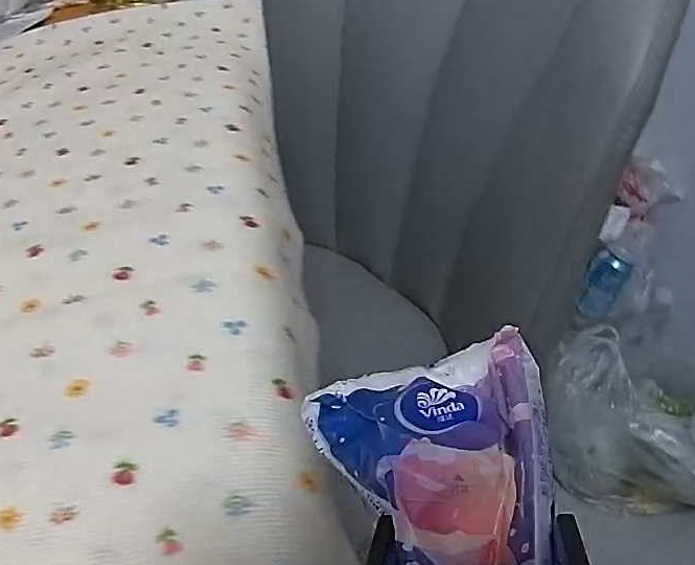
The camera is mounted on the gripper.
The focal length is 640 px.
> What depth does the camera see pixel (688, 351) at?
1034 millimeters.
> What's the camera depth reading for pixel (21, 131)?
334 millimeters.
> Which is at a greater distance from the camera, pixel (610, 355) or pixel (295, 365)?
Pixel (610, 355).
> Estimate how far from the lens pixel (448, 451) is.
118 millimeters.
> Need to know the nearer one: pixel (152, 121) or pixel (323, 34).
Pixel (152, 121).
